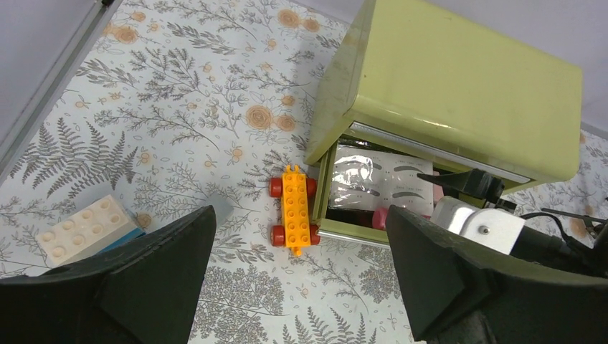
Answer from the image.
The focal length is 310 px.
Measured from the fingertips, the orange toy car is 25.4cm away.
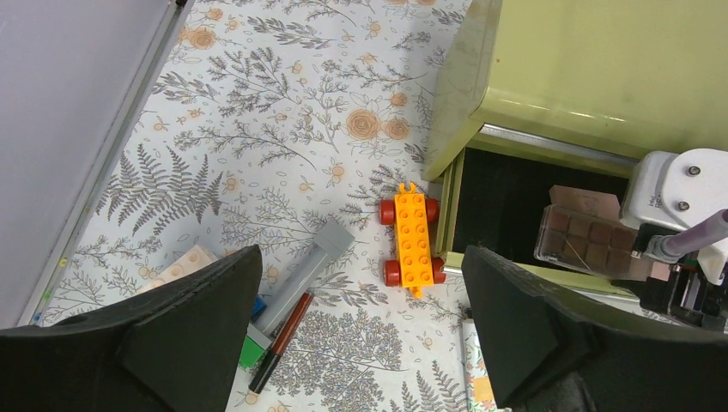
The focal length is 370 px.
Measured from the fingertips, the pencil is 25.0cm away.
